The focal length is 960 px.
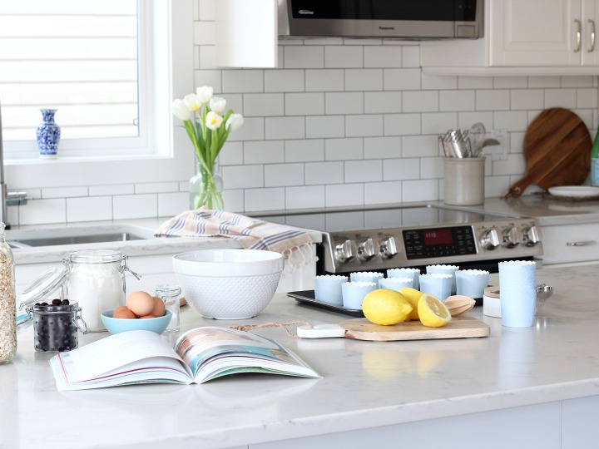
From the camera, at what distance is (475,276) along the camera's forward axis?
2.14 metres

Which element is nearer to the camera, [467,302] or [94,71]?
[467,302]

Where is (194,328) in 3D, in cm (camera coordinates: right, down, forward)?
(-20, 20, 181)

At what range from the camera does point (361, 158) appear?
4360mm

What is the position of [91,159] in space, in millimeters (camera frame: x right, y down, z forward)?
(-840, -264, 3881)

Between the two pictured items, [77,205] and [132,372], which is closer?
[132,372]

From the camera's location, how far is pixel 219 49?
12.9 ft

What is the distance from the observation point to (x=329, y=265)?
346 cm

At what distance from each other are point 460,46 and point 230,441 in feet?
10.5

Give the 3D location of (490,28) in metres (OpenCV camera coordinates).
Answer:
(0.80, -0.82, 4.04)

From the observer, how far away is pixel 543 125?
15.5ft

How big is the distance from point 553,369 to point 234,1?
8.37 ft

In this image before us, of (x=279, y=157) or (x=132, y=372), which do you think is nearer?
(x=132, y=372)

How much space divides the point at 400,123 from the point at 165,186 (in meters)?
1.16

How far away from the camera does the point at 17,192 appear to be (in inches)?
145

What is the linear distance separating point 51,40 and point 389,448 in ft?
9.31

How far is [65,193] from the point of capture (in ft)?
12.4

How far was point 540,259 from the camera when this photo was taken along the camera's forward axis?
3896 millimetres

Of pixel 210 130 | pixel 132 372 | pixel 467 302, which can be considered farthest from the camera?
pixel 210 130

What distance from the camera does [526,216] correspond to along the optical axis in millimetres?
3888

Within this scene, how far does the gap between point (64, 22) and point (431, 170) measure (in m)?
1.80

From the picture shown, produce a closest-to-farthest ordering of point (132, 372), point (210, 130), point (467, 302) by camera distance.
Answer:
point (132, 372), point (467, 302), point (210, 130)

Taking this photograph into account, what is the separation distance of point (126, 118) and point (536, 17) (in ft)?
5.93
